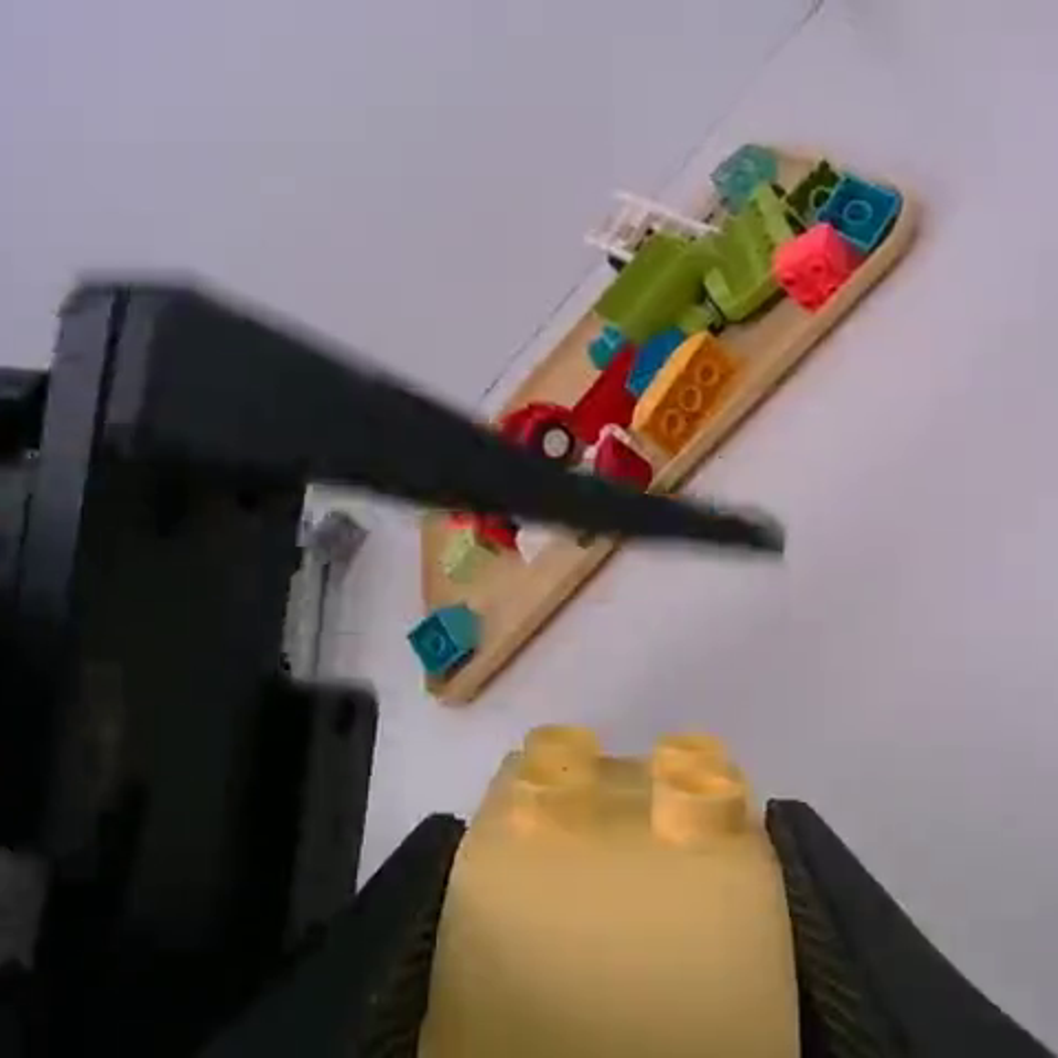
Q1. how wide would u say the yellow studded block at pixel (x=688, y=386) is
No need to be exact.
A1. 4 centimeters.

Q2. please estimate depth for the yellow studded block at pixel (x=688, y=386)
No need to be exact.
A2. 45 centimeters.

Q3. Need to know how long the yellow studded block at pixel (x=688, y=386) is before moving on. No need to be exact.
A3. 6 centimeters.

